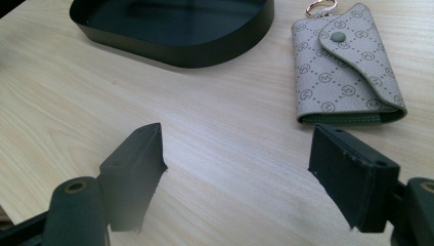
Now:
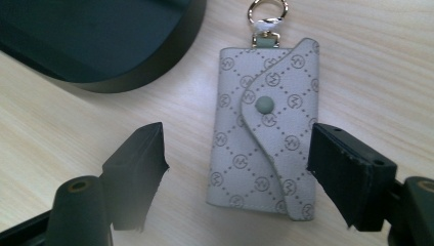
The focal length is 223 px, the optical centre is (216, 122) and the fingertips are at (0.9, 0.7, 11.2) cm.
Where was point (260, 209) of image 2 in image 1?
[351, 110]
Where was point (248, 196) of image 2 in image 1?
[337, 101]
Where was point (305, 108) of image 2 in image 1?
[371, 37]
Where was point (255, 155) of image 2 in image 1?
[337, 71]
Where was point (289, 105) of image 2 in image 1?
[357, 36]
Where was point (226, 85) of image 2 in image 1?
[302, 38]
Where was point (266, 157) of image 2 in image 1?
[349, 66]
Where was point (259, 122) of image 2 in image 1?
[336, 47]
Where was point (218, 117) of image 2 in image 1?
[299, 57]
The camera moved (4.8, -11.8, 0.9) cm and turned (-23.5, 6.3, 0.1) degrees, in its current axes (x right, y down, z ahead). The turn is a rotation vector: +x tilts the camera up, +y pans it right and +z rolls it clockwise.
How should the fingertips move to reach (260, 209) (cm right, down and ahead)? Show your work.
Same point in image 1: (351, 110)
Lens distortion: small
Without the rotation = (351, 110) rotated by (23.5, -6.3, -0.1) degrees = (332, 14)
Shift in y = 14 - 209 = -195 px
Pixels from centre = 14 - 122 = -108 px
Depth = (focal length * move down - pixels from centre * move ahead) / shift = (223 * (-11.8) - (-108) * 0.9) / (-195) = (-2631.4 - (-97.2)) / (-195) = -2534.2 / (-195) = 13.0 cm
Right of the camera = (x - centre x) * depth / focal length = (260 - 216) * 13.0 / 223 = 2.6 cm
Down from the camera = (y - centre y) * depth / focal length = (209 - 122) * 13.0 / 223 = 5.1 cm
From the fingertips = (right, down, depth) - fingertips = (2.6, 5.1, 13.0) - (0.9, 0.7, 11.2) = (1.7, 4.4, 1.8) cm
If I closed now, would that point be between the fingertips? no
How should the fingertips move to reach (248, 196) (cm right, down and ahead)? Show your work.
Same point in image 1: (337, 101)
Lens distortion: small
Without the rotation = (337, 101) rotated by (23.5, -6.3, -0.1) degrees = (320, 3)
Shift in y = 3 - 196 = -193 px
Pixels from centre = 3 - 122 = -119 px
Depth = (focal length * move down - pixels from centre * move ahead) / shift = (223 * (-11.8) - (-119) * 0.9) / (-193) = (-2631.4 - (-107.1)) / (-193) = -2524.3 / (-193) = 13.1 cm
Right of the camera = (x - centre x) * depth / focal length = (248 - 216) * 13.1 / 223 = 1.9 cm
Down from the camera = (y - centre y) * depth / focal length = (196 - 122) * 13.1 / 223 = 4.3 cm
From the fingertips = (right, down, depth) - fingertips = (1.9, 4.3, 13.1) - (0.9, 0.7, 11.2) = (1.0, 3.6, 1.9) cm
If I closed now, would that point be between the fingertips? no
